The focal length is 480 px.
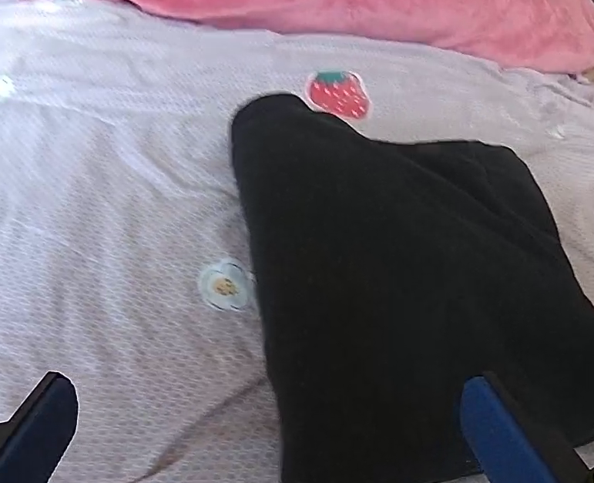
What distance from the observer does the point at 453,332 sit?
0.642 feet

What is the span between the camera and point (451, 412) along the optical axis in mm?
177

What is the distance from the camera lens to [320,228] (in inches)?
8.95

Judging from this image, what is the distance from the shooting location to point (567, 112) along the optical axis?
0.535m

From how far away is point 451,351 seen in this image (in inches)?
7.49

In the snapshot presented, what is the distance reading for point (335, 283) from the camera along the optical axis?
207 millimetres

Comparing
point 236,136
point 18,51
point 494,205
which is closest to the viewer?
point 494,205

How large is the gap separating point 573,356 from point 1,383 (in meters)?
0.276

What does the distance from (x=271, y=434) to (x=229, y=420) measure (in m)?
0.020

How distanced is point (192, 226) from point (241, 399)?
12.0cm

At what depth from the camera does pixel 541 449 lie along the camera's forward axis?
0.247 ft

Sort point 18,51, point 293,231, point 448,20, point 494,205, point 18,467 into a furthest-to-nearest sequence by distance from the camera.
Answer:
point 448,20, point 18,51, point 494,205, point 293,231, point 18,467

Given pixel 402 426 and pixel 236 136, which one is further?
pixel 236 136

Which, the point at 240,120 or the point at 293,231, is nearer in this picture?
the point at 293,231

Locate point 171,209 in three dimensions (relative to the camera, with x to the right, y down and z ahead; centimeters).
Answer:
(-8.0, -2.1, 29.6)

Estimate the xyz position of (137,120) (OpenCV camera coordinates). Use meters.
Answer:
(-0.123, -0.095, 0.346)

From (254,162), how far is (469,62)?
15.86 inches

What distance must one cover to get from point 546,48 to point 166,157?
1.918 feet

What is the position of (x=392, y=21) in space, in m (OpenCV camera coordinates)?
(0.113, -0.255, 0.501)

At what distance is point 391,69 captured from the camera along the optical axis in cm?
47.6

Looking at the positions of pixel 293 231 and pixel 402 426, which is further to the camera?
pixel 293 231

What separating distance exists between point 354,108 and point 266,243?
0.755 feet

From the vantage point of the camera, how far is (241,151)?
0.285 meters
